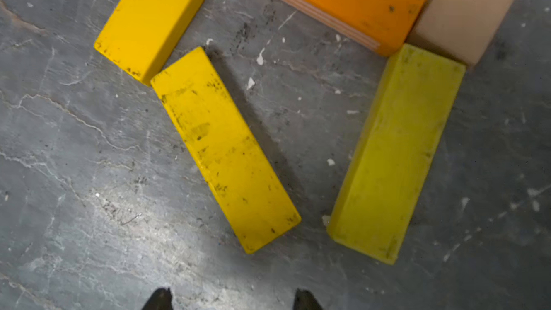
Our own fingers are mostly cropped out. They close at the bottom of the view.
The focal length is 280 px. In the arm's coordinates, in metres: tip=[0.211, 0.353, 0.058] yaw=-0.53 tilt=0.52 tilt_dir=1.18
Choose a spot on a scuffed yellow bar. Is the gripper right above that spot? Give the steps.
Scuffed yellow bar: at (224, 148)
Going straight down, the gripper lands at: (244, 255)
Error right in the image ~ -0.008 m
Error up in the image ~ 0.050 m
Image right, in the arm's axes = (cos(yaw), sin(yaw)) = (cos(-0.53), sin(-0.53)) = (0.863, -0.506)
Image up, in the arm's axes = (-sin(yaw), cos(yaw)) = (0.506, 0.863)
Move = error right * image right + error up * image up = -0.008 * (0.863, -0.506) + 0.050 * (0.506, 0.863) = (0.018, 0.047) m
New position = tip + move = (0.211, 0.353) + (0.018, 0.047) = (0.229, 0.400) m
Distance to move = sqrt(0.018**2 + 0.047**2) = 0.050 m
Lined up (within 0.02 m)? 0.050 >= 0.02, so no
